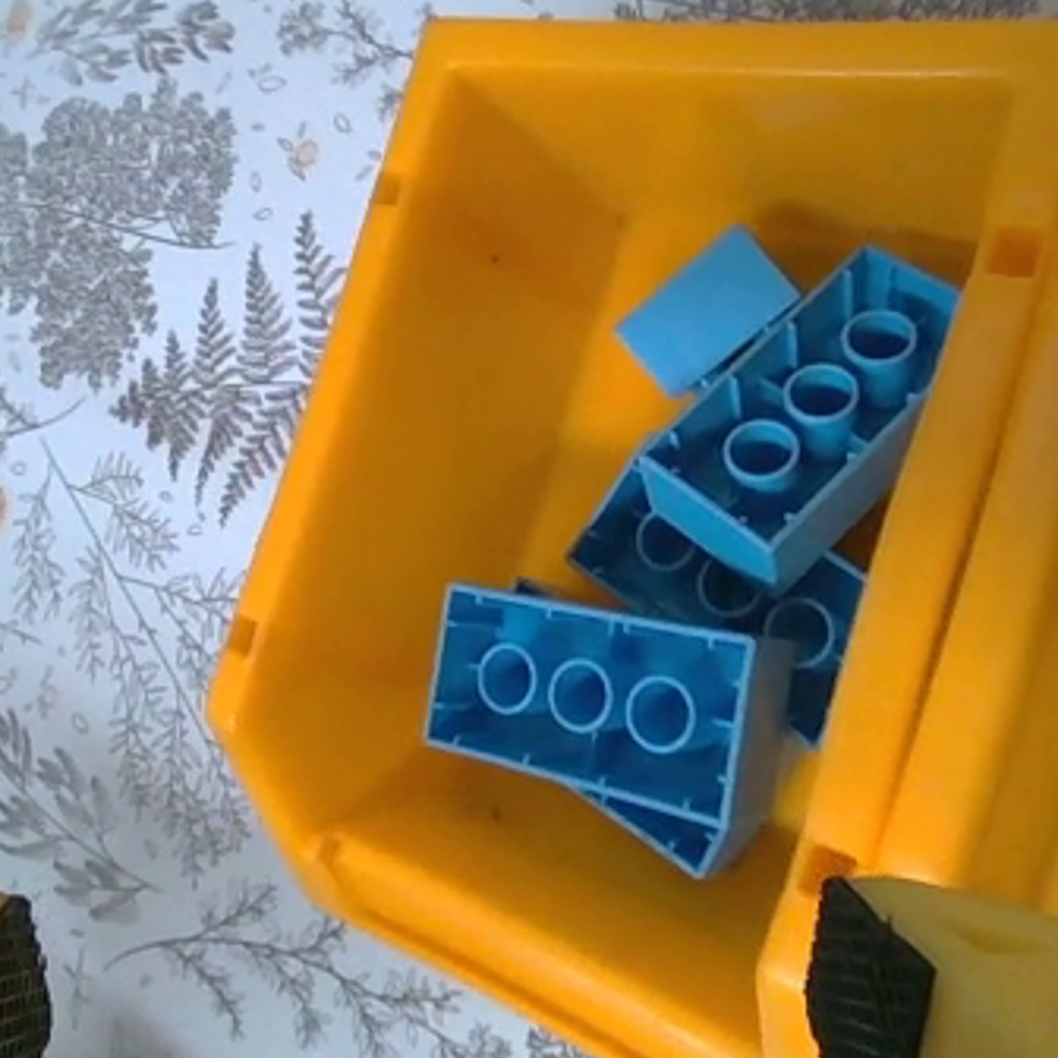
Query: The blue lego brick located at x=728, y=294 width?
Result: Roughly 1.9 cm.
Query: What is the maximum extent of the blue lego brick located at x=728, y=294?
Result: Roughly 3.1 cm.
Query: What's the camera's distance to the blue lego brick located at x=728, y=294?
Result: Roughly 23.7 cm.
